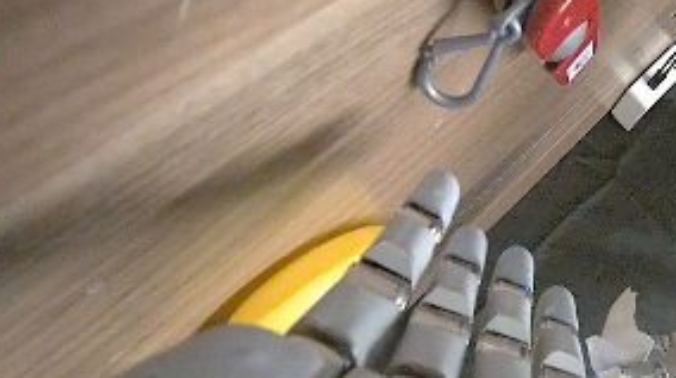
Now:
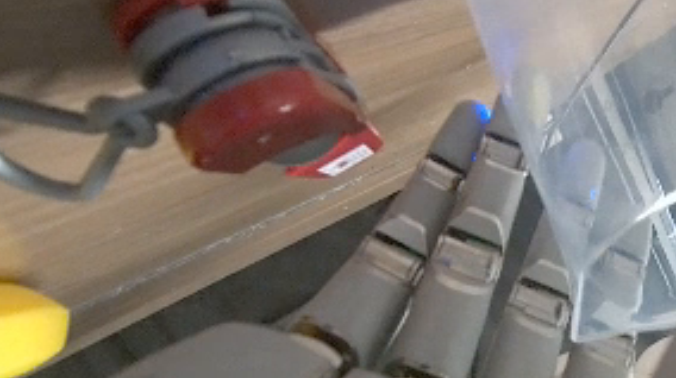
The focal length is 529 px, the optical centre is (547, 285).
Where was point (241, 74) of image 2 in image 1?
out of view
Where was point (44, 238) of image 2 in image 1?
[406, 188]
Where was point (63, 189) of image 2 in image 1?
[462, 100]
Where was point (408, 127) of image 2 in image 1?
hidden
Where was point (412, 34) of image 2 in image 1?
out of view
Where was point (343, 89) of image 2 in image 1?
out of view
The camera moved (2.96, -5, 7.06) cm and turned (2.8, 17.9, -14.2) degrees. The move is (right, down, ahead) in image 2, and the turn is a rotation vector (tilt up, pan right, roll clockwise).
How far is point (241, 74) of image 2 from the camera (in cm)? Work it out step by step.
In image 1: out of view, so can't triangulate
Depth ≈ 10.0 cm
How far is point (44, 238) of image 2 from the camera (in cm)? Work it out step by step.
In image 1: (406, 188)
Lens distortion: small, but non-square pixels can throw off triangulation
Depth ≈ 19.1 cm
